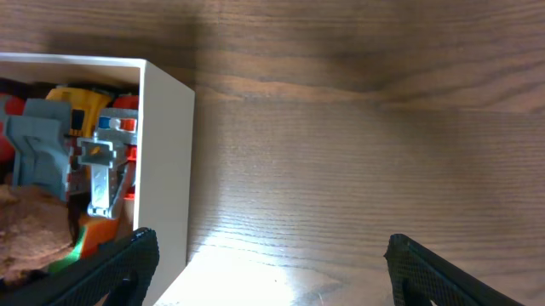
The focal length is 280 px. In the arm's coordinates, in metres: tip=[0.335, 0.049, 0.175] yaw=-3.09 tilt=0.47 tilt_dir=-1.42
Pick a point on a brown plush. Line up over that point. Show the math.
Brown plush: at (37, 240)
Spot straight below the gripper: (280, 193)
Error right in the picture ≈ -0.171 m
Error up in the picture ≈ -0.025 m
Picture right, in the arm's axes = (cos(yaw), sin(yaw)) = (cos(-3.09), sin(-3.09)) = (-0.999, -0.052)
Picture up, in the arm's axes = (-sin(yaw), cos(yaw)) = (0.052, -0.999)
Move = error right × picture right + error up × picture up = -0.171 × (-0.999, -0.052) + (-0.025) × (0.052, -0.999) = (0.170, 0.034) m
New position = tip + move = (0.335, 0.049) + (0.170, 0.034) = (0.505, 0.083) m
Length of the move = √(0.170² + 0.034²) = 0.173 m
Lined up before the move (within 0.02 m)? 0.173 ≥ 0.02, so no
